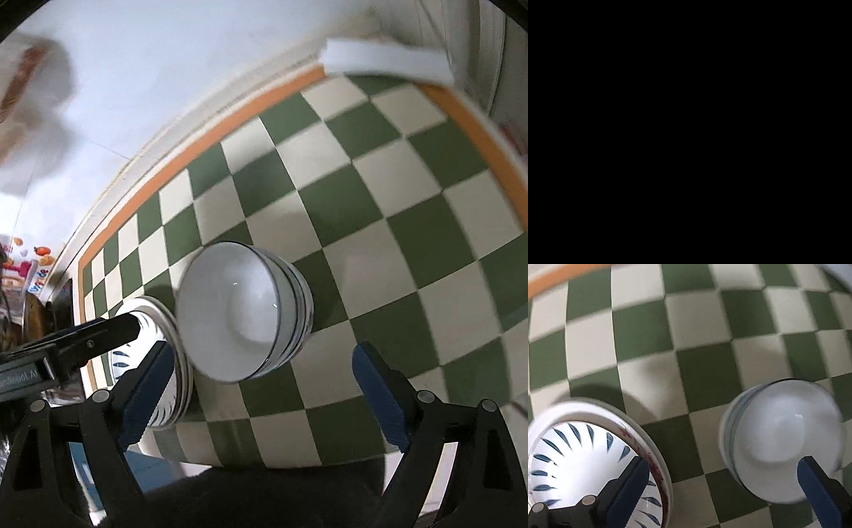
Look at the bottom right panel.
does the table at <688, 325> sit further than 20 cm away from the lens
Yes.
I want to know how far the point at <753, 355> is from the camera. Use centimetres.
About 25.6 cm.
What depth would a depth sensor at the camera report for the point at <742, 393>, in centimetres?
About 25.1 cm.
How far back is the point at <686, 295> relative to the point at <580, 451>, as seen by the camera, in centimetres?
About 4.2 cm.
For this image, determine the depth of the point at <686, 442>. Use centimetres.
About 24.4 cm.
